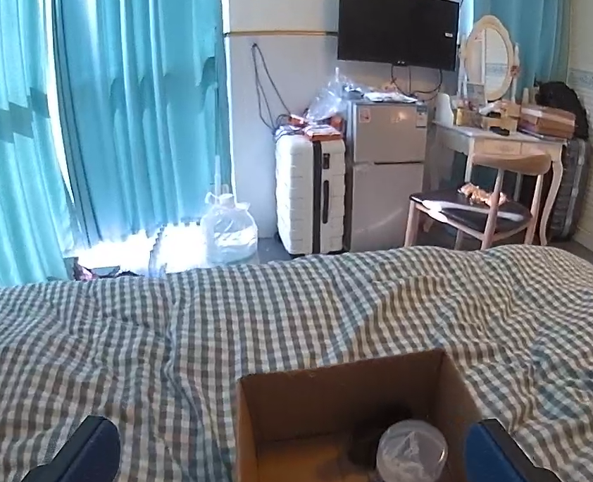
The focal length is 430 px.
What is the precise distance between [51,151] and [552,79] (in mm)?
3044

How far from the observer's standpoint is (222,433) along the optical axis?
44.6cm

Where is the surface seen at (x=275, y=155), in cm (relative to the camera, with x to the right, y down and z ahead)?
(-11.6, -47.1, 235.3)

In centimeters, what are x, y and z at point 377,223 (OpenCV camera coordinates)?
(41.4, -9.7, 221.6)

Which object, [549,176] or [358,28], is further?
[549,176]

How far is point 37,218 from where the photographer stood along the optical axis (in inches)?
63.97

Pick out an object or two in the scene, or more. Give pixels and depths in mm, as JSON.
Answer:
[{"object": "checked bed", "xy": [27, 381], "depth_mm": 430}, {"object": "cardboard box", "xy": [351, 402], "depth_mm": 434}]

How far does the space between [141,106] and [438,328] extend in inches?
80.75

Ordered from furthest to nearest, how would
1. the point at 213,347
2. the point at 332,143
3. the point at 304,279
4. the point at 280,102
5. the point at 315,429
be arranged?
the point at 280,102 → the point at 332,143 → the point at 304,279 → the point at 213,347 → the point at 315,429

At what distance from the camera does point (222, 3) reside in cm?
203.5

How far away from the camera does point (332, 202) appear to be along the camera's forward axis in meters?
2.080

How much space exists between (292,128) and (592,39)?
211.8 centimetres

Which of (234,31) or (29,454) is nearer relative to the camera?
(29,454)

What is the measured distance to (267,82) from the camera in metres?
2.195

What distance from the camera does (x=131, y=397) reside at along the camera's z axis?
46.9cm

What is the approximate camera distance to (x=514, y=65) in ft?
7.558

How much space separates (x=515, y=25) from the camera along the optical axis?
224.0cm

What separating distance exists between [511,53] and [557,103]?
43.6cm
